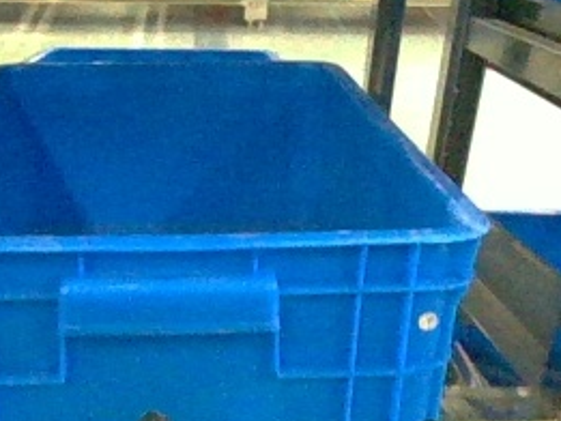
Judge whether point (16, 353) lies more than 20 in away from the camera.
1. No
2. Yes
1.
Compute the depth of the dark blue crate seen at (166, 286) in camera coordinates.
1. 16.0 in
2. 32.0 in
1.
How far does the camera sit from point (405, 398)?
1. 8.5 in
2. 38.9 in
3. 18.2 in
3.
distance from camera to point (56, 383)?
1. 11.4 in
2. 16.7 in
2.
